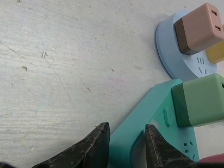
Q1. What depth would a depth sensor at the camera report for the brown plug seen at (199, 27)? Roughly is fine.
A1. Depth: 23 cm.

Q2. Not the length, the width: how wide is the brown plug seen at (199, 27)? Roughly is fine.
A2. Close to 5 cm.

Q3. What depth does the camera see the round light-blue socket hub seen at (169, 46) at? Roughly is fine.
A3. 25 cm from the camera.

